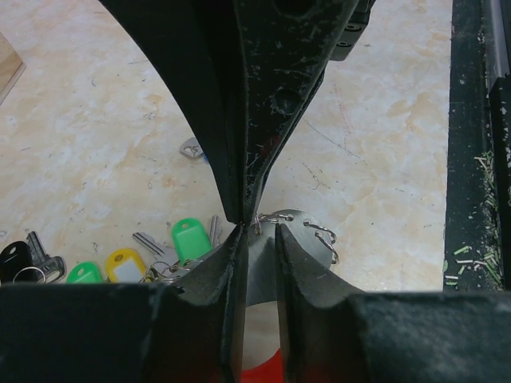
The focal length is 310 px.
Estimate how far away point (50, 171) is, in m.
0.269
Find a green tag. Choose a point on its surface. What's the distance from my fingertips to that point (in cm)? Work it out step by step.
Where the fingertips would meet: at (261, 232), depth: about 14.9 cm
Green tag: at (190, 238), depth: about 21.4 cm
Ahead = object depth - fingertip depth = 21.4 - 14.9 = 6.5 cm
Right of the fingertips: about -4.8 cm
Down from the fingertips: about 1.3 cm
Distance = sqrt(ahead^2 + right^2 + down^2) = sqrt(6.5^2 + (-4.8)^2 + 1.3^2) = 8.2 cm
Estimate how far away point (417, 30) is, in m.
0.354
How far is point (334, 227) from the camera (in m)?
0.218
